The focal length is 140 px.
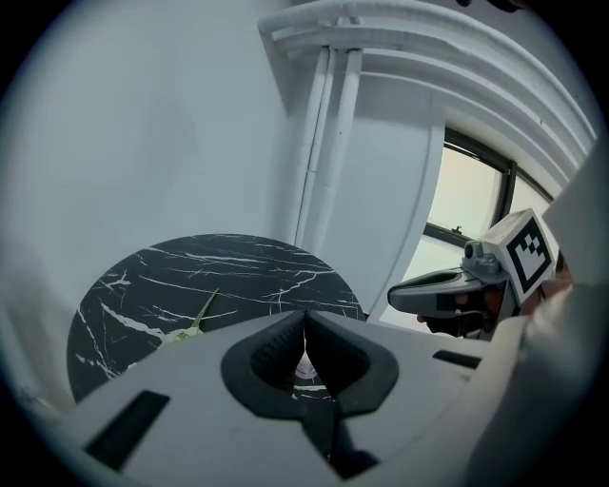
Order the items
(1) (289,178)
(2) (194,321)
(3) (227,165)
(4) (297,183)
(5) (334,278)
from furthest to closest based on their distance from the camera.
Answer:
(1) (289,178) > (4) (297,183) > (3) (227,165) > (5) (334,278) > (2) (194,321)

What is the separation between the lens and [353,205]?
100.1 cm

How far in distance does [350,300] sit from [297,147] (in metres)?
1.136

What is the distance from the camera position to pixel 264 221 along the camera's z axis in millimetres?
1174

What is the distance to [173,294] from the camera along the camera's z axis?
288 millimetres

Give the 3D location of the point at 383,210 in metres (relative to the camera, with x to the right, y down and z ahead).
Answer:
(0.562, -0.222, 0.930)

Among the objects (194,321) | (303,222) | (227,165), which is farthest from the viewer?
(303,222)

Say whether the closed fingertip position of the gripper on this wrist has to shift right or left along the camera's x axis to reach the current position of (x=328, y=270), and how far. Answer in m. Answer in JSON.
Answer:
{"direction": "right", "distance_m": 0.091}

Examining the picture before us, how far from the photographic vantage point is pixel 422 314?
11.4 cm

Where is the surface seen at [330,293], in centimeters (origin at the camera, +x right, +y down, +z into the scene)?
(8.3, 15.8, 42.1)

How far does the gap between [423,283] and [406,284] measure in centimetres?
3.4

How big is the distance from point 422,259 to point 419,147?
0.971 metres

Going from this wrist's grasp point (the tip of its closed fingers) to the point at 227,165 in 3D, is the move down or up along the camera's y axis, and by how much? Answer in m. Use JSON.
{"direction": "up", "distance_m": 0.476}

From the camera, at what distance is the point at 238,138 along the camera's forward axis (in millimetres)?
678

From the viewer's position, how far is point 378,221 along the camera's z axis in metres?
0.962

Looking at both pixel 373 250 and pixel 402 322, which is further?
pixel 402 322

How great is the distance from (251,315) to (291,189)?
2.608 ft

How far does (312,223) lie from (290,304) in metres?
0.646

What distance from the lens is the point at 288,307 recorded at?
34.3cm

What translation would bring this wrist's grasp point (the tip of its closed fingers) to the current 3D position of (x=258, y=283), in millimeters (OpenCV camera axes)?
(-141, 71, 297)

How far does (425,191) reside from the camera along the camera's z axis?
2.536ft

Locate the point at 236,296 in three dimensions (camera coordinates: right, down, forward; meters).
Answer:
(-0.175, 0.142, 0.343)

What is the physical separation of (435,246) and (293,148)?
60.11 inches

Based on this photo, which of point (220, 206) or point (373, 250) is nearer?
point (220, 206)

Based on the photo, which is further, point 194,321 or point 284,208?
point 284,208

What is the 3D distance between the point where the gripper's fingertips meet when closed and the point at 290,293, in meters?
0.301

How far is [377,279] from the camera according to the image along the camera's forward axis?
107.8cm
